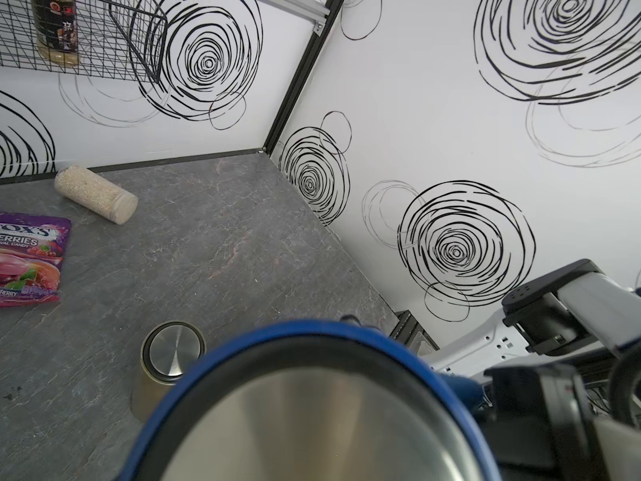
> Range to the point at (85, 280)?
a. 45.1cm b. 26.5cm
a.
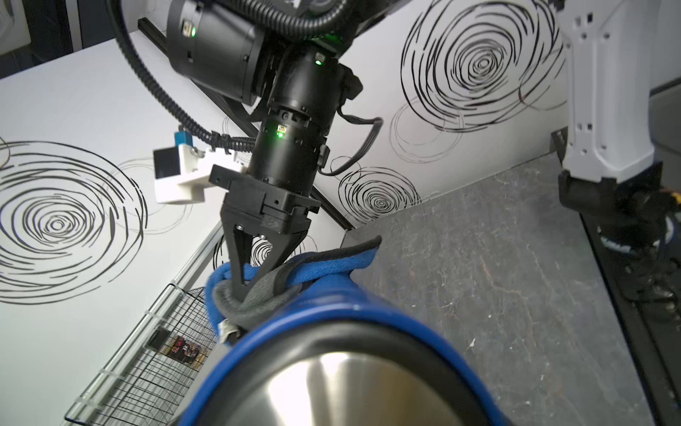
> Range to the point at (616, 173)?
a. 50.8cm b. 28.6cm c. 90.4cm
b.
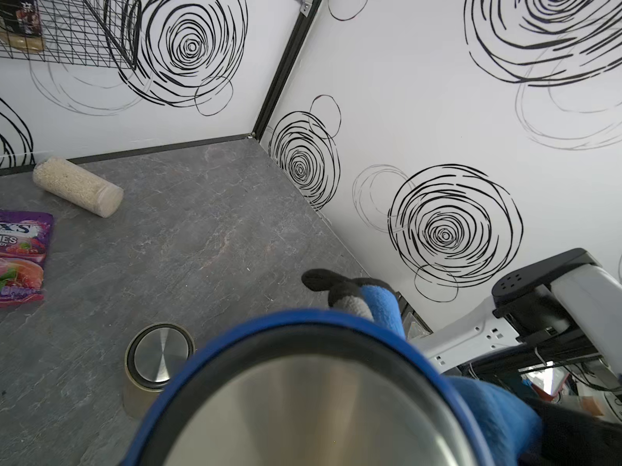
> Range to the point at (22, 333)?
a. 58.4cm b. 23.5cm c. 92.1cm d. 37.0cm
d.
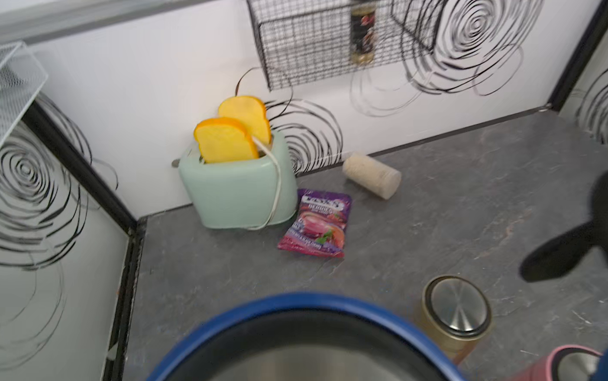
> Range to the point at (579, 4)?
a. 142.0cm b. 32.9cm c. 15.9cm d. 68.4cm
d.
